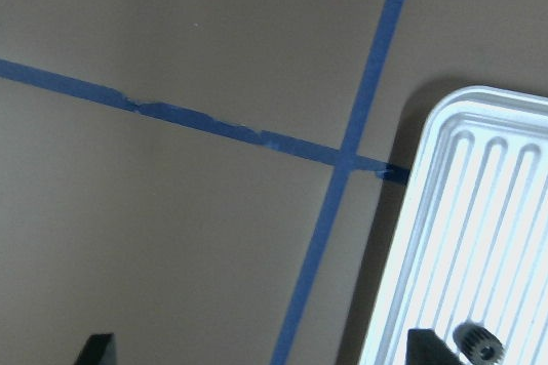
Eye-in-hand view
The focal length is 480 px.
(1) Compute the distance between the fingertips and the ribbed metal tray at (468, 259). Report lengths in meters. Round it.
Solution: 0.19 meters
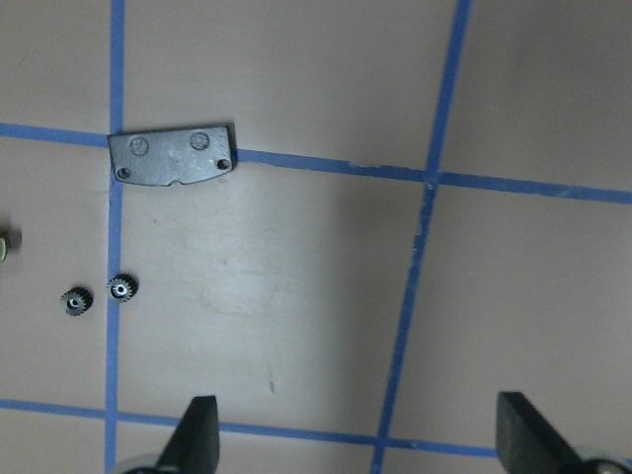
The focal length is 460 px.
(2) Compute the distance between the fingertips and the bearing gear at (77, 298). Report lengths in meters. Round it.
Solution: 0.29 meters
